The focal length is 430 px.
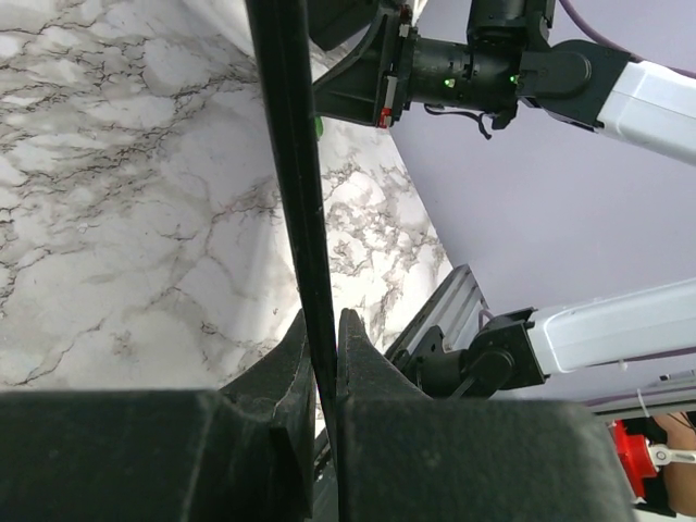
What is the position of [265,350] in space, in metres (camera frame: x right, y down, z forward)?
(-0.067, 0.067, 0.337)

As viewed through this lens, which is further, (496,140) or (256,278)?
(496,140)

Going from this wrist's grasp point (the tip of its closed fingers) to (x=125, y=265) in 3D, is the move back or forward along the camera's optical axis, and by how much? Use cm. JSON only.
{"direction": "forward", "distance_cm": 11.9}

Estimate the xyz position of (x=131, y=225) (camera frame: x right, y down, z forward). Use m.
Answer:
(-0.146, -0.027, 0.281)

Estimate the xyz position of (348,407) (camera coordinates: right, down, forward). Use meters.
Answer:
(0.000, 0.012, 0.036)

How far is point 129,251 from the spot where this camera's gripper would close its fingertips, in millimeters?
187

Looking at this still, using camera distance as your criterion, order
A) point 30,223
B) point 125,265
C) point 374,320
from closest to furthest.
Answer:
point 30,223 < point 125,265 < point 374,320

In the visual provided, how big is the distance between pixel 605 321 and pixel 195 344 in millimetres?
345

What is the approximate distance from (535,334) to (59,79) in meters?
0.43

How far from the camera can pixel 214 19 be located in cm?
42.3

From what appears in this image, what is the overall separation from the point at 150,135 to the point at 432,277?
437mm

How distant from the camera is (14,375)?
0.21 metres

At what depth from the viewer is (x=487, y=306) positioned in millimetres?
759

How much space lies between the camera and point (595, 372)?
71.7 cm

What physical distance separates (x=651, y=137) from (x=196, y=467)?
1.329 feet

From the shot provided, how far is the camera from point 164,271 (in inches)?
11.40

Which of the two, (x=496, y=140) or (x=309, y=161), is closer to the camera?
(x=309, y=161)

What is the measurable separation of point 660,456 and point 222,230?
55.14 inches

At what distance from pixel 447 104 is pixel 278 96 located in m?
0.39

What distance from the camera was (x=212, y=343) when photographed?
30.1 cm

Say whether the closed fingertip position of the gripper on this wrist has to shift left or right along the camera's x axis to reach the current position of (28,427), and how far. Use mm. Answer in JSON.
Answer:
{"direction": "left", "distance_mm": 19}

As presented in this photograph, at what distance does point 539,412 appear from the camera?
0.114 feet

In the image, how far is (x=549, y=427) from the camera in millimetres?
34

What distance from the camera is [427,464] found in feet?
0.10

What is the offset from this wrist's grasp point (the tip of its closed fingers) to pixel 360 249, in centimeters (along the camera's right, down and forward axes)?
(1.8, -3.8, 35.2)

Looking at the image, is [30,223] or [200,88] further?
[200,88]

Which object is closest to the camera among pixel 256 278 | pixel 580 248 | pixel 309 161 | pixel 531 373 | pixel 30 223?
pixel 309 161
